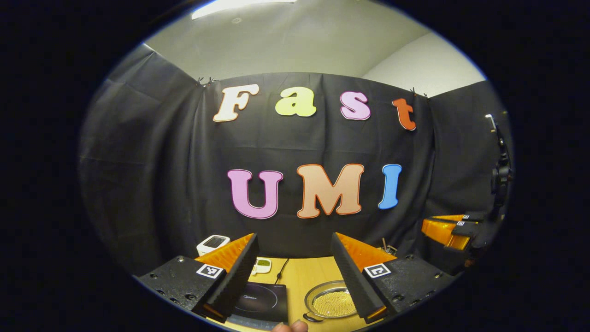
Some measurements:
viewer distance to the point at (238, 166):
73.1cm.
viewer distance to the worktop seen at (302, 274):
55.7cm.
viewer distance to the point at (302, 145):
71.1cm.
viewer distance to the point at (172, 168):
63.2cm.
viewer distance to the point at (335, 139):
70.7cm.
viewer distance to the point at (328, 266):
61.7cm.
